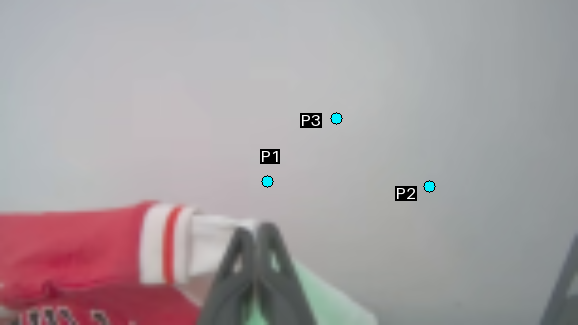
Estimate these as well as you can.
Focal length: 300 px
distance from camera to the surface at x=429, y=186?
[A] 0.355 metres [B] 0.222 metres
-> A
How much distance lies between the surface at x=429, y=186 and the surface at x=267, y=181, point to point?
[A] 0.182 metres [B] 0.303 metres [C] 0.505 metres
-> A
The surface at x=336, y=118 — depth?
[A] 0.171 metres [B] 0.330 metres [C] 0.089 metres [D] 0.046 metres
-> B
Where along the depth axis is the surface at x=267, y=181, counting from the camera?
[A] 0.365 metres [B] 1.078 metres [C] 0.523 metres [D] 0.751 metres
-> A
